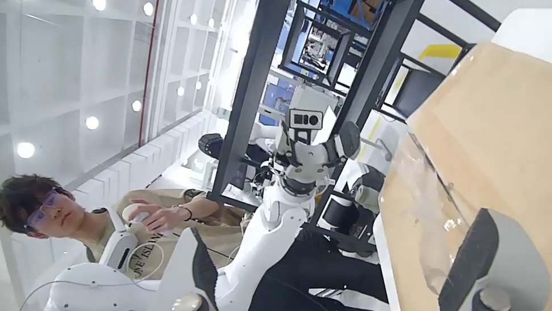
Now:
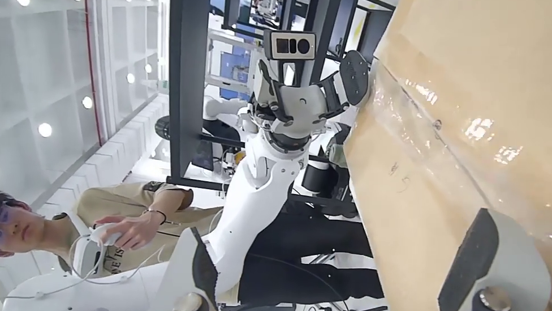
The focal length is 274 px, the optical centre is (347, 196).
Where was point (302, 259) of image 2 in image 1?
[309, 290]
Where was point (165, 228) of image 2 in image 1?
hidden
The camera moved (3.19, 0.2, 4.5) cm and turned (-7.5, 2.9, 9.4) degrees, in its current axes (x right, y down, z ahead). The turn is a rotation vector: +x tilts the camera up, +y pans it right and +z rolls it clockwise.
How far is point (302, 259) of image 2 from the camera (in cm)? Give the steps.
In image 1: (309, 290)
Lens distortion: small
Without the rotation = (309, 290) rotated by (7.5, -2.9, -9.4) degrees = (309, 258)
Disparity in x = 309 − 302 = 7 px, too small to triangulate
Depth ≈ 106.3 cm
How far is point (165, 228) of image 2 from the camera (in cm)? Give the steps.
In image 1: hidden, so can't triangulate
Depth ≈ 87.9 cm
